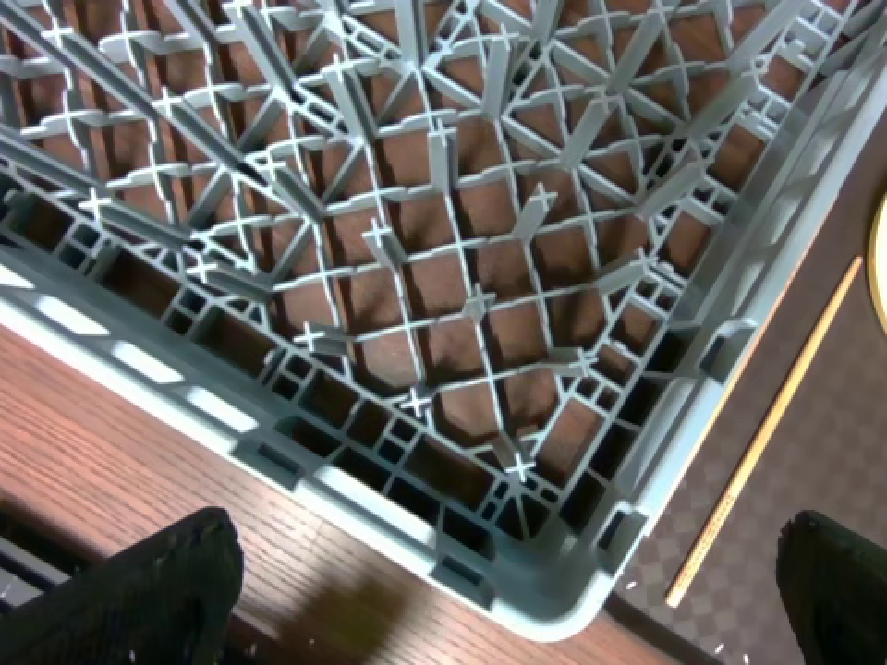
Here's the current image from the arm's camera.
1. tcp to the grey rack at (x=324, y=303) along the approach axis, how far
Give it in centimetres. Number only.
24.2
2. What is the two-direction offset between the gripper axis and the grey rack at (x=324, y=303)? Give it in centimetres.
10.2 left; 6.3 down
